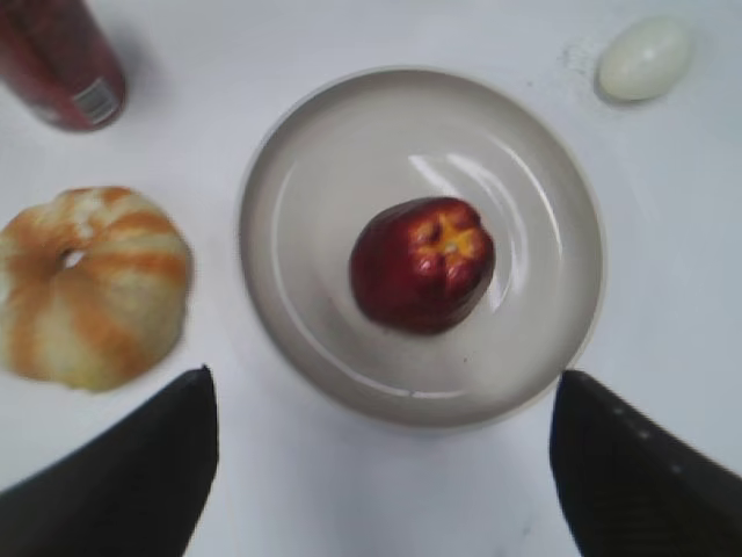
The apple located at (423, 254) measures 76 mm across.
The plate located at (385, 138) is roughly 202 mm across.
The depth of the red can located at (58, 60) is 273 mm.
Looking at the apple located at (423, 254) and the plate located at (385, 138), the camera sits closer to the apple.
